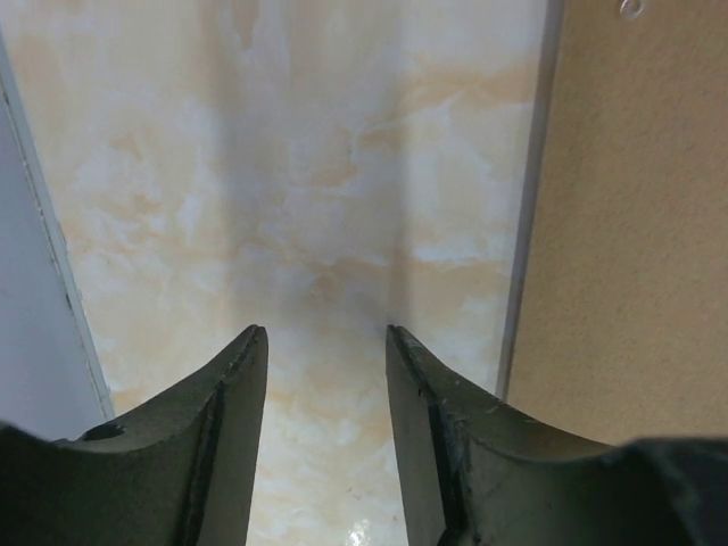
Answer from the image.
Question: Please identify which of pixel (585, 340) and pixel (436, 365) is nearest the camera. Format: JSON
Answer: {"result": "pixel (436, 365)"}

Question: Compute the depth of pixel (159, 81) in camera coordinates. In centimeters, please. Format: JSON
Answer: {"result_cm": 13.5}

Question: Find the depth of pixel (286, 455). In centimeters, please. Format: JSON
Answer: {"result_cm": 18.5}

Question: Q: distance between pixel (585, 340) and pixel (436, 365)? In centimeters, please. Format: JSON
Answer: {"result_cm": 5.2}

